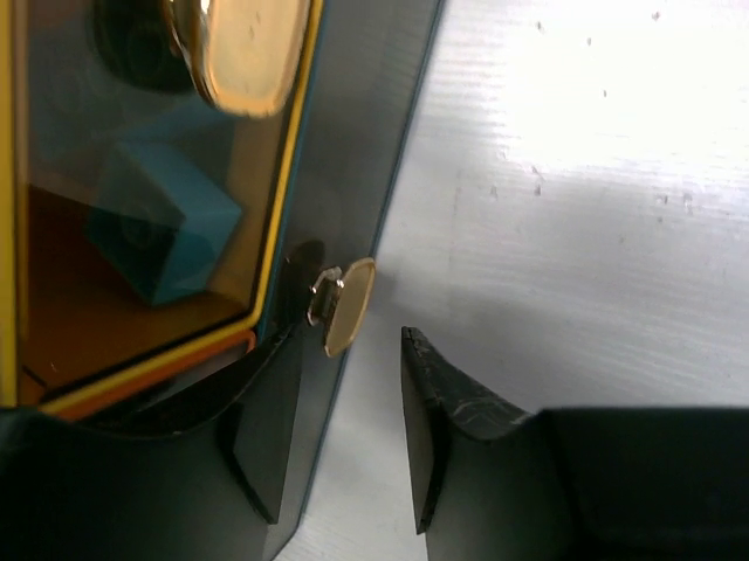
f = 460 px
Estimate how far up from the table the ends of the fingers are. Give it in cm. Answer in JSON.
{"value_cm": 6.8}
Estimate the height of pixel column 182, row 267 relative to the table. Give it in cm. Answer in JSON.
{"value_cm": 10.5}
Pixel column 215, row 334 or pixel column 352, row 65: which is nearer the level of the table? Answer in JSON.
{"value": "pixel column 352, row 65"}
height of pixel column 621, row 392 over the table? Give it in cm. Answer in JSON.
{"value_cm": 0.0}
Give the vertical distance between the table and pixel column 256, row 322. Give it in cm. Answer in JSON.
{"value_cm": 8.5}
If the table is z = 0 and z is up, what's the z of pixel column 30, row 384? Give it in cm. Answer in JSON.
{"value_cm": 14.9}
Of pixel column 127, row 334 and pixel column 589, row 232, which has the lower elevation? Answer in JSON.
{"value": "pixel column 589, row 232"}
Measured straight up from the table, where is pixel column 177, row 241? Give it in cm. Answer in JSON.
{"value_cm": 10.9}
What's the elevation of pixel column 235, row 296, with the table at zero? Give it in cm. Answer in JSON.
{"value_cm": 8.9}
